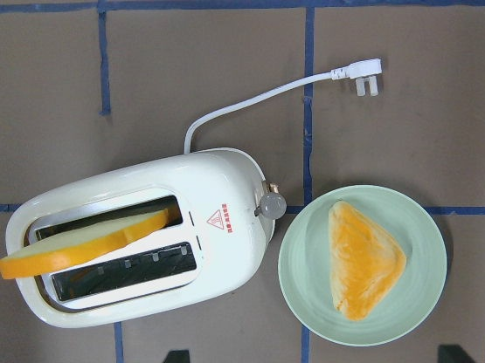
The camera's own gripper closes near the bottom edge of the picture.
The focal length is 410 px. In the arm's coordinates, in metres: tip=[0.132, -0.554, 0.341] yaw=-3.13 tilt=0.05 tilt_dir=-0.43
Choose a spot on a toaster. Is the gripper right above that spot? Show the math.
Toaster: pixel (208, 252)
Going straight down, the gripper lands at: (303, 231)
Offset right in the picture ≈ -0.083 m
Offset up in the picture ≈ 0.005 m, after correcting for the viewing angle (in raw pixels, the point is below the landing spot)
Picture right, in the arm's axes = (cos(yaw), sin(yaw)) = (cos(-3.13), sin(-3.13)) = (-1.000, -0.012)
Picture up, in the arm's axes = (-sin(yaw), cos(yaw)) = (0.012, -1.000)
Move = offset right * picture right + offset up * picture up = -0.083 * (-1.000, -0.012) + 0.005 * (0.012, -1.000) = (0.083, -0.004) m
Goal = tip + move = (0.132, -0.554) + (0.083, -0.004) = (0.215, -0.558) m
Length of the move = sqrt(0.083^2 + (-0.004)^2) = 0.083 m
Lined up (within 0.02 m)? 0.083 >= 0.02, so no
